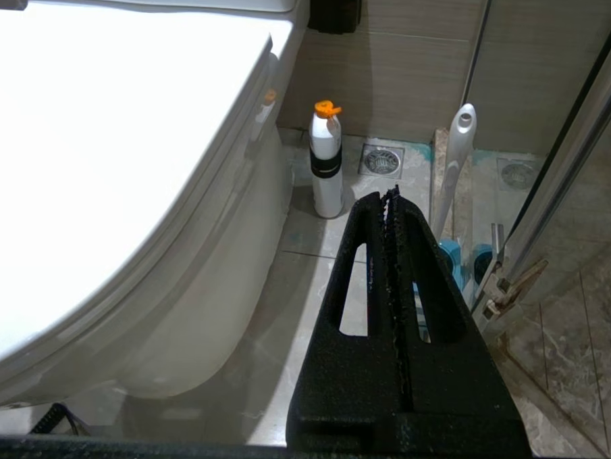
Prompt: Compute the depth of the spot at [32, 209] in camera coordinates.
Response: The depth is 15.7 in.

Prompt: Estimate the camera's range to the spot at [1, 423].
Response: The camera is 28.9 in from the spot at [1, 423].

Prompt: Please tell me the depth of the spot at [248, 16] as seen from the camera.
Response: Around 24.9 in.

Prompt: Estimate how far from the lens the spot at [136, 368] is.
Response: Around 24.3 in.

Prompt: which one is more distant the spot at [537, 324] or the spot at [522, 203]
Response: The more distant is the spot at [537, 324].

